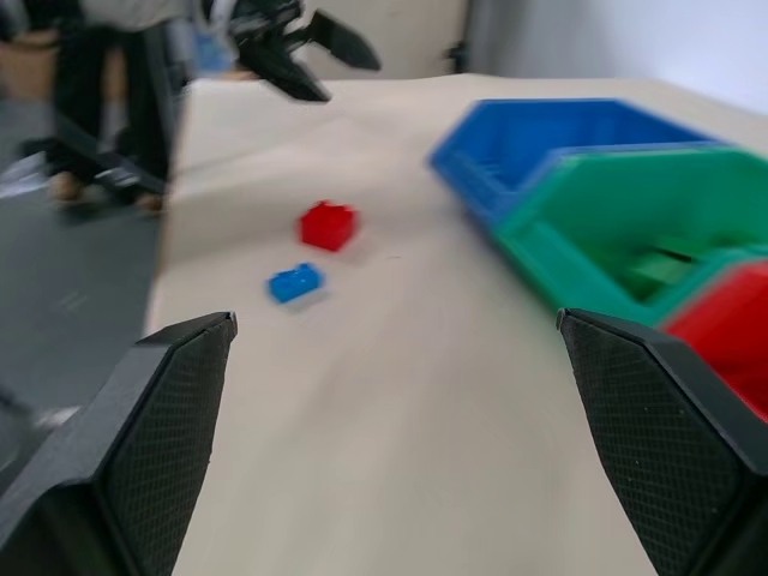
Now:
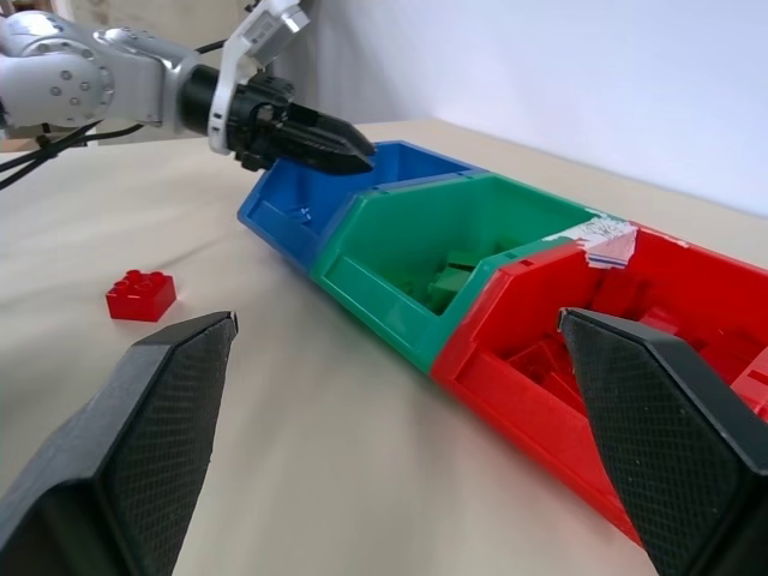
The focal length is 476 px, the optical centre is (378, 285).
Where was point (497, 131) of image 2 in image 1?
[740, 99]
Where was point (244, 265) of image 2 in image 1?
[426, 214]
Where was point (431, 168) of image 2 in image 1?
[652, 135]
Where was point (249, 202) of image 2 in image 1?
[441, 149]
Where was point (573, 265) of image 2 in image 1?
out of view
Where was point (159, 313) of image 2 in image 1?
[340, 245]
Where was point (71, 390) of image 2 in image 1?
[260, 302]
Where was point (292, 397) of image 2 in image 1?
[458, 357]
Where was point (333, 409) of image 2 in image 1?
[499, 380]
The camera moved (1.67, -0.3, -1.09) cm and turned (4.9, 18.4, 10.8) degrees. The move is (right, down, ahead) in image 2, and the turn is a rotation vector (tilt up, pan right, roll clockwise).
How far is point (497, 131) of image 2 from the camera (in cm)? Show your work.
Match in image 1: (740, 99)
Lens distortion: small
Without the rotation = (740, 99) rotated by (-4.9, -18.4, -10.8) degrees = (506, 128)
Parallax in x = 506 − 497 = 9 px, too small to triangulate
Depth by eye ≈ 85.0 cm
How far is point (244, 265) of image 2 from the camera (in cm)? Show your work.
Match in image 1: (426, 214)
Lens distortion: small
Without the rotation = (426, 214) rotated by (-4.9, -18.4, -10.8) degrees = (262, 261)
Parallax in x = 262 − 244 = 18 px
Pixels from centre = 262 − 378 = -116 px
Depth = (focal length × move right − pixels from centre × move ahead) / parallax = (476 × 1.67 − (-116) × (-1.09)) / 18 = (794.92 − 126.44) / 18 = 668.48 / 18 = 37.1 cm
